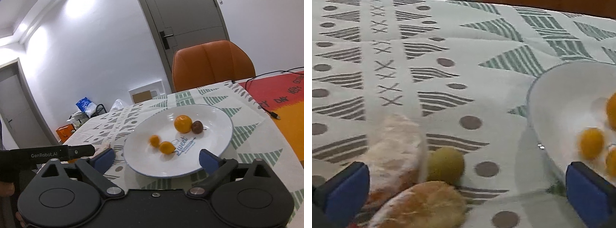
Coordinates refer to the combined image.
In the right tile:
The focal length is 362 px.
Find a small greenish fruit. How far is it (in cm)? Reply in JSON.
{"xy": [446, 164], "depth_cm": 23.8}
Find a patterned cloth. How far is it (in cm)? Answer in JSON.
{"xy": [356, 68], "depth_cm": 34.0}
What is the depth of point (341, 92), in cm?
30.0
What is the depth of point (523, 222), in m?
0.227
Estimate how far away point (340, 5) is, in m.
0.450
